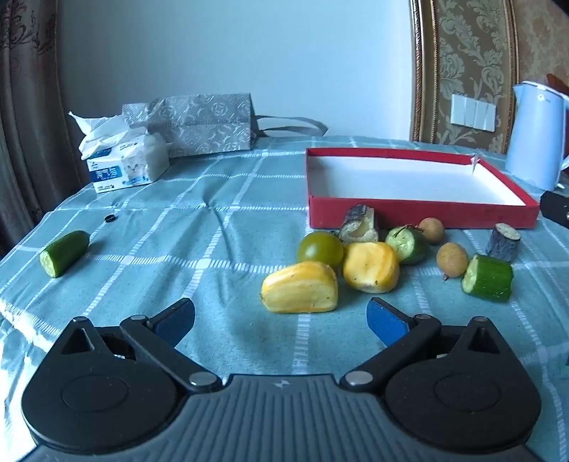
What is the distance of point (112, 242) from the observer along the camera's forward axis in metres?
0.263

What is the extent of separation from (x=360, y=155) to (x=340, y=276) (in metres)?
0.267

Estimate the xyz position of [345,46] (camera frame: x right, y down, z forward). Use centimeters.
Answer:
(17.9, -53.8, 59.4)

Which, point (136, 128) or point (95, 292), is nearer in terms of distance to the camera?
point (95, 292)

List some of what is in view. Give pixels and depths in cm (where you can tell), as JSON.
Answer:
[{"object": "small black ring", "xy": [111, 217]}, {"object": "green tomato", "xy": [320, 247], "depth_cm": 19.4}, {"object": "tissue pack", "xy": [123, 161], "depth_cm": 37.3}, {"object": "dark cut stub", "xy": [503, 238], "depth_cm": 18.4}, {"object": "shallow red box", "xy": [420, 214], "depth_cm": 23.8}, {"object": "grey patterned bag", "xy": [199, 124], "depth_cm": 48.2}]

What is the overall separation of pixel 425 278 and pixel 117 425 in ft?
0.716

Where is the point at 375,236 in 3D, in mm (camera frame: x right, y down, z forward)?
(76, 0, 209)

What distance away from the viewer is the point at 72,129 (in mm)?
754

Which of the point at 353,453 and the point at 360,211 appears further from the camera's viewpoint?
the point at 360,211

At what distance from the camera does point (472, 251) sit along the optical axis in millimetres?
216

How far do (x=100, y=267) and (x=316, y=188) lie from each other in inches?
10.64

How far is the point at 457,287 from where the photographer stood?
0.591ft

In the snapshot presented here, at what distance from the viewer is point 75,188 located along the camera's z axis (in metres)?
0.836

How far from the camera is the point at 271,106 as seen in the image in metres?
0.720

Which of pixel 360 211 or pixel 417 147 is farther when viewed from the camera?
pixel 417 147

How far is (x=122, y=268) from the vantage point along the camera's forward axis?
0.734 ft

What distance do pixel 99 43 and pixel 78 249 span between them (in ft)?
2.979

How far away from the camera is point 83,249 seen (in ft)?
0.794
